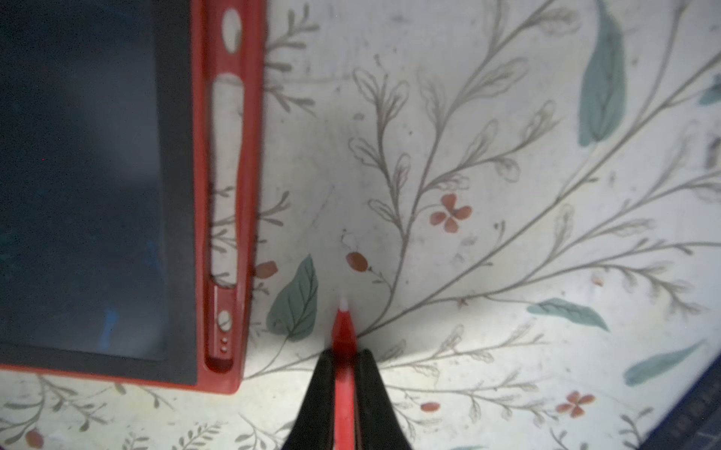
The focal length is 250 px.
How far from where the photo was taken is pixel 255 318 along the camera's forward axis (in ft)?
0.296

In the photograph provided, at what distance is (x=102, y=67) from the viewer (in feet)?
0.209

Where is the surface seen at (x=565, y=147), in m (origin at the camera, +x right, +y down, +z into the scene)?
(0.064, -0.020, 0.075)

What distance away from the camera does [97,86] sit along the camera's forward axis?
2.56 inches

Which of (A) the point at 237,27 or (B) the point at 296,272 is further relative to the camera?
(B) the point at 296,272

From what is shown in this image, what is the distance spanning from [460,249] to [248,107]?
0.076 meters

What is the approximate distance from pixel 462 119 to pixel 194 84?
0.073m

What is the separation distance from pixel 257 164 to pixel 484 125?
0.066m

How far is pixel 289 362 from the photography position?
0.097 m

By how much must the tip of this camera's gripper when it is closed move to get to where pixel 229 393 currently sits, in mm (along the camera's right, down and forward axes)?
(-46, 11, 1)

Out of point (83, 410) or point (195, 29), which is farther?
point (83, 410)

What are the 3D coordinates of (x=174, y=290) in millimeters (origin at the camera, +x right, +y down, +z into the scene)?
(-58, 22, 84)

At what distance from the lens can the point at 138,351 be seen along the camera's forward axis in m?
0.089

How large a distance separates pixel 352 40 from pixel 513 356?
11.7cm

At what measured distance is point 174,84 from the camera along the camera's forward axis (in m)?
0.065

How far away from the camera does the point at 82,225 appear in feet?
0.249

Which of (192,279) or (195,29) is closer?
(195,29)

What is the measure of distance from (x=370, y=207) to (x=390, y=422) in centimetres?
5.3

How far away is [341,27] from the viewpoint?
0.064 meters

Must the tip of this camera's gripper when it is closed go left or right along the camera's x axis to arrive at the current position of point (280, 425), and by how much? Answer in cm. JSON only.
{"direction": "left", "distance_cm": 3.0}

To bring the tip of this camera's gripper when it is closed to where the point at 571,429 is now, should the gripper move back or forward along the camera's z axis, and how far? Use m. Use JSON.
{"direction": "forward", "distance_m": 0.017}

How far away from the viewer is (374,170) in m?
0.075

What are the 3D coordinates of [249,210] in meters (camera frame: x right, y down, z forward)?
(-0.030, -0.003, 0.075)

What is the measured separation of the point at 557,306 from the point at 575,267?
15 millimetres

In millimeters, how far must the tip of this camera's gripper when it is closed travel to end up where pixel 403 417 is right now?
38
